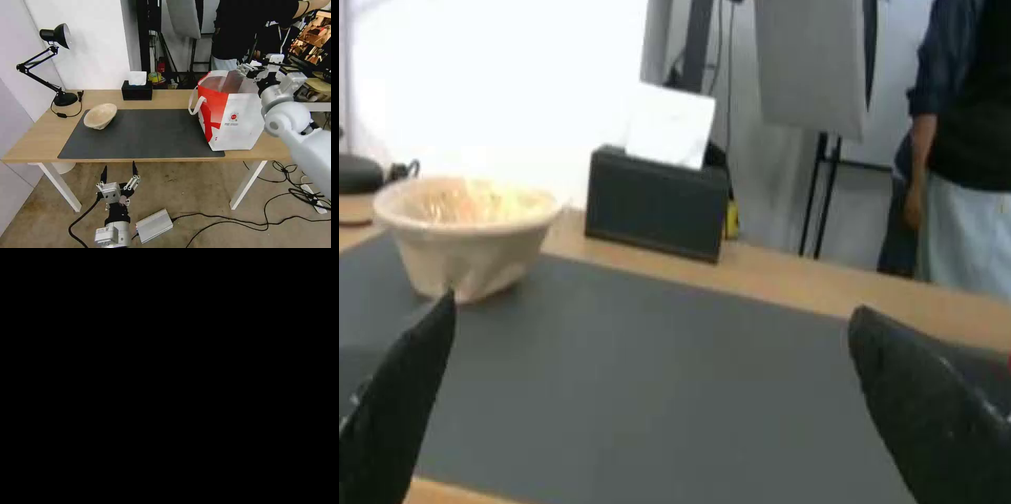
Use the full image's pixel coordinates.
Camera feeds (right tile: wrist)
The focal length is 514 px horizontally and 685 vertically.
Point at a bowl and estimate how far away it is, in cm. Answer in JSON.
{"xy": [466, 230], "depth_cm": 42.1}
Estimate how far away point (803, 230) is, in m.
2.770
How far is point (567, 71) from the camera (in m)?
0.845
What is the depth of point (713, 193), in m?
0.708
